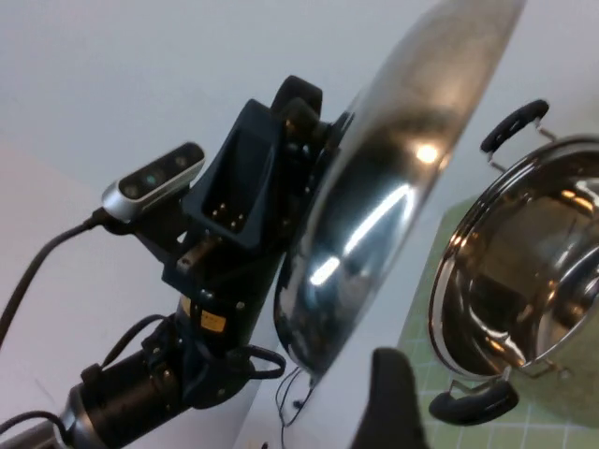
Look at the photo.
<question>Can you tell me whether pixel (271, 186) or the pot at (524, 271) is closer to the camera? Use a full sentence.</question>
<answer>Pixel (271, 186) and the pot at (524, 271) differ in depth, and the closer of them is pixel (271, 186).</answer>
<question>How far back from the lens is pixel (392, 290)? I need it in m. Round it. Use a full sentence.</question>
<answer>The picture puts pixel (392, 290) at a depth of 0.89 meters.</answer>
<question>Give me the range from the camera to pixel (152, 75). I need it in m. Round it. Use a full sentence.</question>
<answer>The estimated depth of pixel (152, 75) from the camera is 0.85 meters.</answer>
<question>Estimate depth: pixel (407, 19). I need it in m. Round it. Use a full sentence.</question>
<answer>Pixel (407, 19) appears at a camera distance of 0.61 meters.</answer>
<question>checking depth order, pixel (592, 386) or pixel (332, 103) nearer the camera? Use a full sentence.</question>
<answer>Comparing how far pixel (592, 386) and pixel (332, 103) are from the camera, the nearer is pixel (592, 386).</answer>
